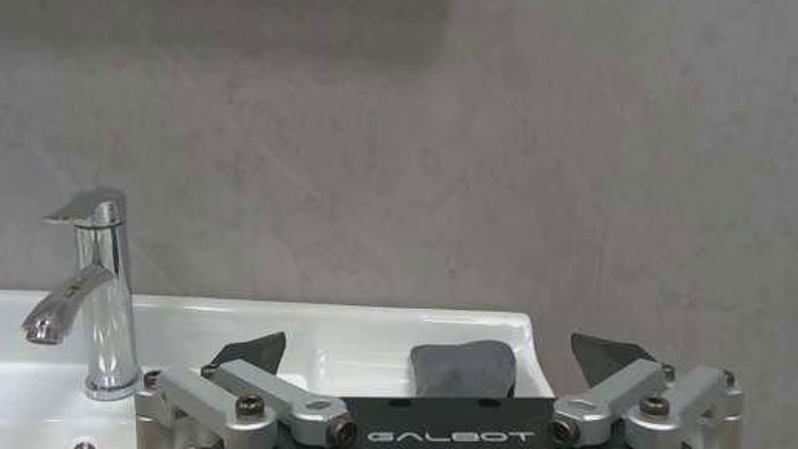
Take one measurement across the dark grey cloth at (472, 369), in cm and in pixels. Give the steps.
Real span ≈ 9.2 cm
Edges: (414, 369), (514, 369)
Apparent span = 514 - 414 = 100 px
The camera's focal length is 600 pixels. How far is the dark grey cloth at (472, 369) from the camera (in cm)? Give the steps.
Distance = focal length * real span / apparent span = 600 * 9.2 / 100 = 55.2 cm
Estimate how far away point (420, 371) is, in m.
0.55
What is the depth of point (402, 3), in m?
0.56
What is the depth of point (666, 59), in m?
0.59
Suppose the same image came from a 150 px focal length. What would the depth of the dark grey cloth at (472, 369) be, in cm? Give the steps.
Distance = focal length * real span / apparent span = 150 * 9.2 / 100 = 13.8 cm
